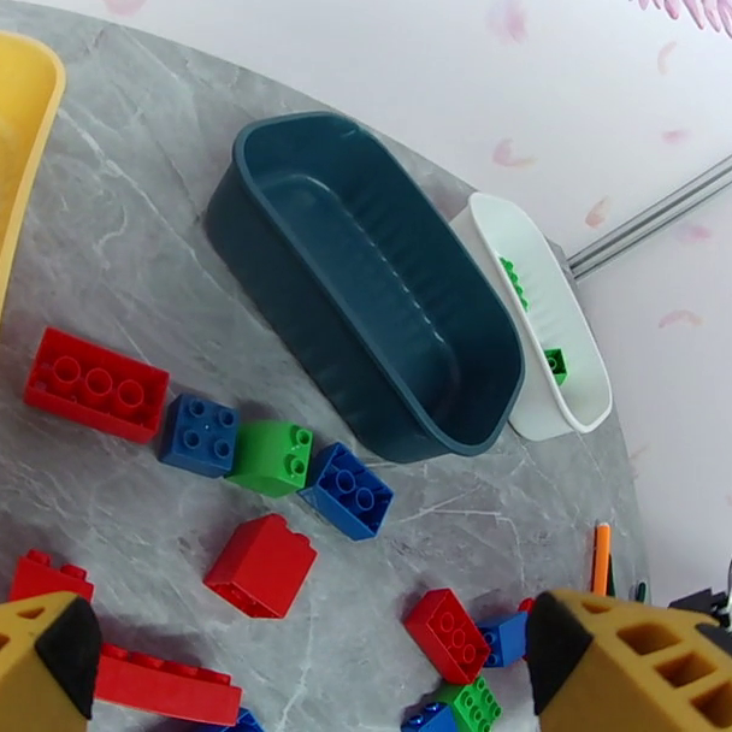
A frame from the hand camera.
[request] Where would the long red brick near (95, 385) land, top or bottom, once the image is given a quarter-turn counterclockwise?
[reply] bottom
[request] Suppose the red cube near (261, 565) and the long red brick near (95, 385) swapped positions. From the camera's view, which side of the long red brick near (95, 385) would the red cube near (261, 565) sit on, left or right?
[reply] left
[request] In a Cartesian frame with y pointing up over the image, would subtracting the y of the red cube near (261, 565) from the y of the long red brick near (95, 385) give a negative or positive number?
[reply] positive
